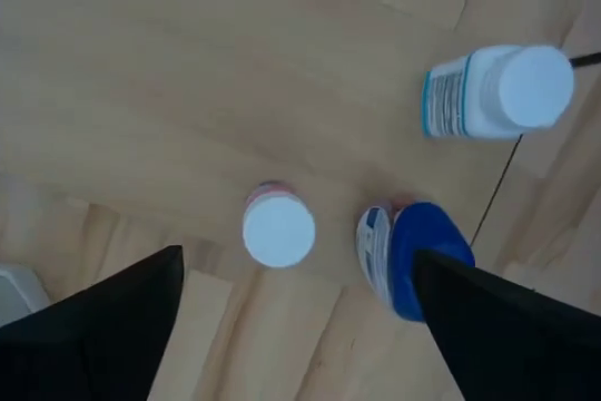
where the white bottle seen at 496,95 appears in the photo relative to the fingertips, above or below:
above
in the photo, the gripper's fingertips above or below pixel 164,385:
above
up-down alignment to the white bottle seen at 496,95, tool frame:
up by 0.045 metres
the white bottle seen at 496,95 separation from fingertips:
0.142 metres
